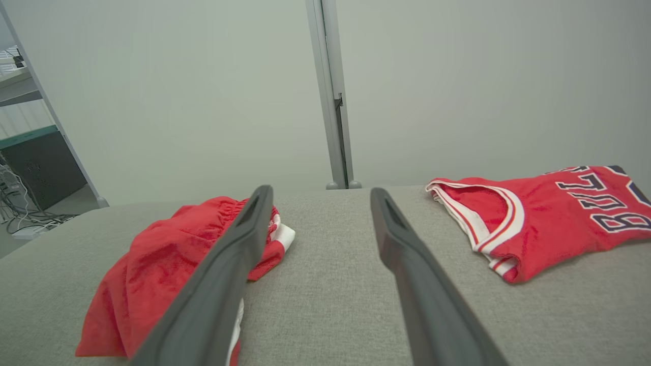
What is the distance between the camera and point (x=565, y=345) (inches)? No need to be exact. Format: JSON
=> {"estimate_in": 7}
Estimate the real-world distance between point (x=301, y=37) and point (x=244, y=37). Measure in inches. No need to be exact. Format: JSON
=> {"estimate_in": 6}
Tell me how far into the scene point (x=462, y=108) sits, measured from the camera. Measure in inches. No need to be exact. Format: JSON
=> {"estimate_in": 24}
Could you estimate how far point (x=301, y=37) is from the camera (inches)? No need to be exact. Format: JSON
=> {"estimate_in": 24}
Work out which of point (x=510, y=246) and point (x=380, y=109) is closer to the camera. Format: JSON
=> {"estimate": "point (x=510, y=246)"}
